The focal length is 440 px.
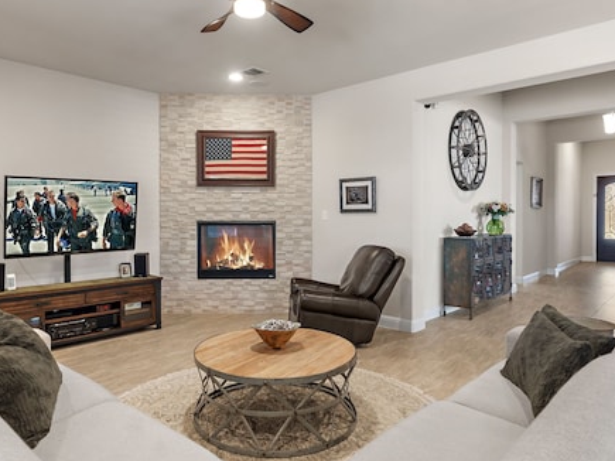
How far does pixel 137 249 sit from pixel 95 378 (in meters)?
2.07

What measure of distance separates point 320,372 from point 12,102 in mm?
3932

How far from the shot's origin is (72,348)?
12.9 ft

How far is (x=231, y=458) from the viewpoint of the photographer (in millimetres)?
2194

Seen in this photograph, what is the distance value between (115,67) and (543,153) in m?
7.82

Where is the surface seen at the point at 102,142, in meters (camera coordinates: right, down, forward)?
(-2.28, -0.98, 4.71)

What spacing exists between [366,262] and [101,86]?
3.45m

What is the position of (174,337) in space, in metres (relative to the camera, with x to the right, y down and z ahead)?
(-1.34, 1.07, 4.34)

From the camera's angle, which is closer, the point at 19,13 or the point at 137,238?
the point at 19,13

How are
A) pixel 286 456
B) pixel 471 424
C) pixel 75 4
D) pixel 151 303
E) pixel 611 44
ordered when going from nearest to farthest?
pixel 471 424
pixel 286 456
pixel 75 4
pixel 611 44
pixel 151 303

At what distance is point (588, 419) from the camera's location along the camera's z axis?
0.88 metres

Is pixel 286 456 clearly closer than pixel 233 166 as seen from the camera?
Yes

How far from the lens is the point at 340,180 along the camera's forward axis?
522 centimetres

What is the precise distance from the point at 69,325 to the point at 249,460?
8.80 ft

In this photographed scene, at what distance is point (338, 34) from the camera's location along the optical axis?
358cm

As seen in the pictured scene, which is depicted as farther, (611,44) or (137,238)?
(137,238)

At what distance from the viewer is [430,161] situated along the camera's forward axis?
5.09 meters

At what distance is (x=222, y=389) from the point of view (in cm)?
237

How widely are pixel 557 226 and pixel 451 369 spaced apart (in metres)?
6.87

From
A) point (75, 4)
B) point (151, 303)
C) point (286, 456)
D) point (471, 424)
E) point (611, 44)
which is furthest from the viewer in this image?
point (151, 303)

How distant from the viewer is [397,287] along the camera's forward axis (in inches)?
187

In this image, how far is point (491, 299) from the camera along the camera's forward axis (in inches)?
223

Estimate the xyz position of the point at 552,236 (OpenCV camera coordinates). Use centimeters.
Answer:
(473, 12, 873)
